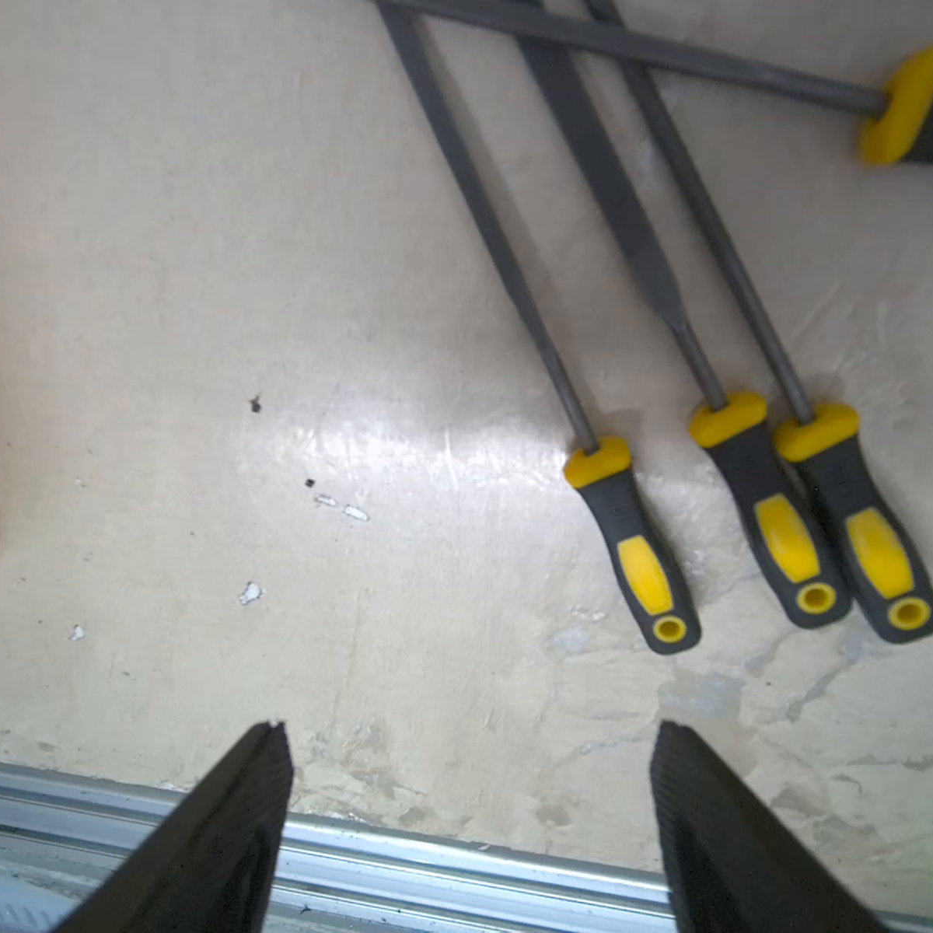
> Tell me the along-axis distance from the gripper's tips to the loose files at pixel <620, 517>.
~5.0cm.
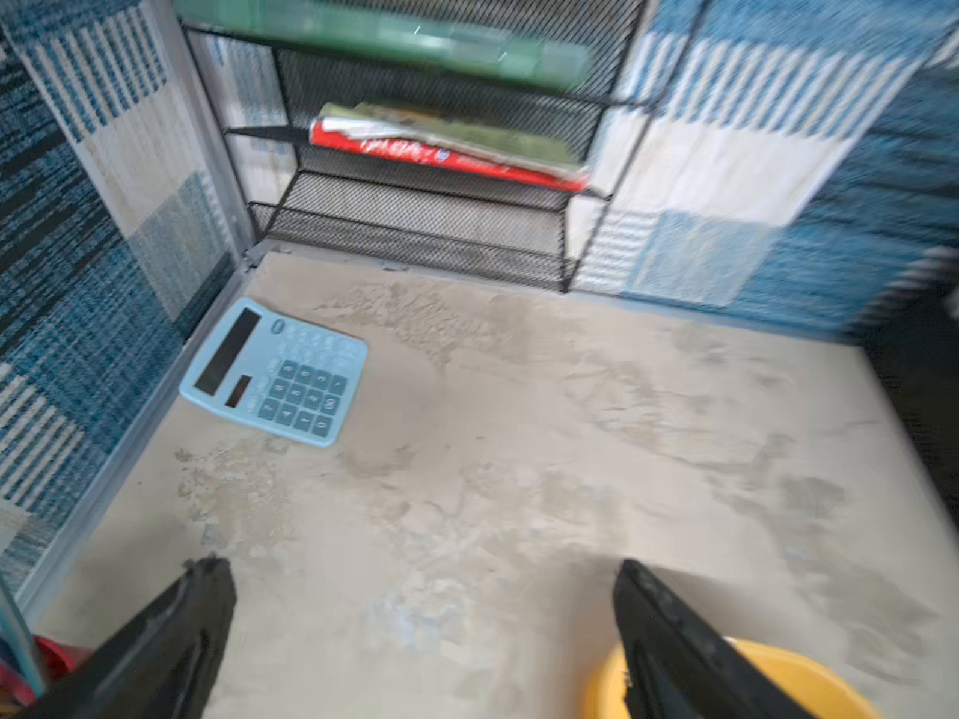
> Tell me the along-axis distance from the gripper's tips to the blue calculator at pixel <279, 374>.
~28.9cm.
